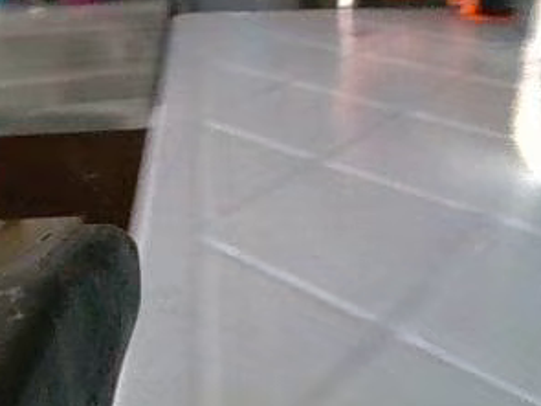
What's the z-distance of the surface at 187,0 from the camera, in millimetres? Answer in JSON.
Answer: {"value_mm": 1134}
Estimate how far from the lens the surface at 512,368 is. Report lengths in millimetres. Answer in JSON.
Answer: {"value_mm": 238}
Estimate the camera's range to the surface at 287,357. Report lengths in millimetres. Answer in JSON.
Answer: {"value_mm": 247}
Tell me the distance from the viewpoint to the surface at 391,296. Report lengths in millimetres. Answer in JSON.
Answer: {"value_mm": 281}
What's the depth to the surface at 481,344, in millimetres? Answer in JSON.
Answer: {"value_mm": 250}
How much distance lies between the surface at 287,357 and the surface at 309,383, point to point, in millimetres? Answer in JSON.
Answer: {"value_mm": 16}
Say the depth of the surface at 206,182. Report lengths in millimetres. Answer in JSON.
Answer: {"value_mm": 388}
